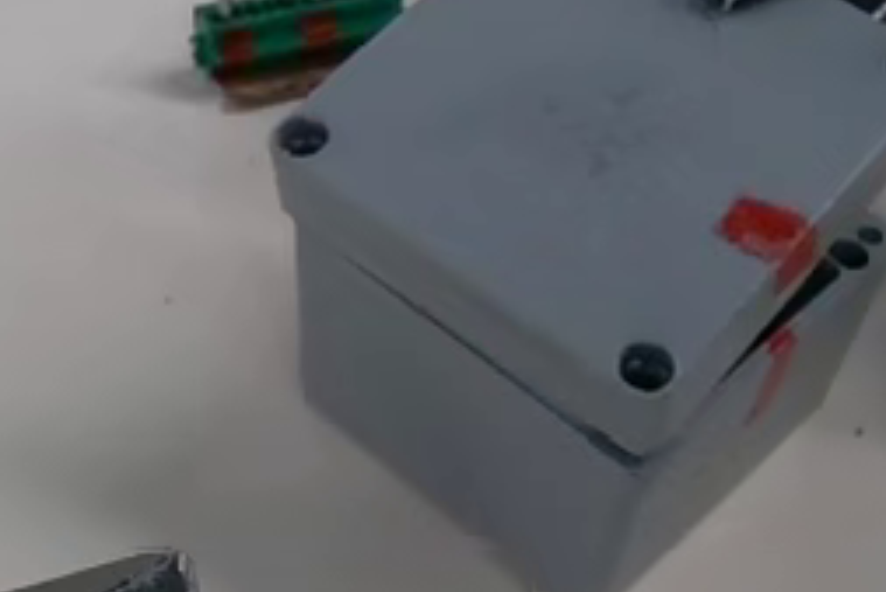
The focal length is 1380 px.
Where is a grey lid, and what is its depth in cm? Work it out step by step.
Location: (583, 162)
Endpoints: (419, 2), (801, 275)
Apparent size = √((801 − 419)² + (275 − 2)²) = 470 px
Real size ≈ 7.4 cm
Distance from the camera = focal length × real size ÷ apparent size = 1380 × 7.4 ÷ 470 = 21.7 cm
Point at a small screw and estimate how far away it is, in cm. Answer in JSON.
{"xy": [302, 134], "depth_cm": 20.4}
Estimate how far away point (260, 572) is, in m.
0.223
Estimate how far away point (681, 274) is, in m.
0.191
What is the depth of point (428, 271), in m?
0.195
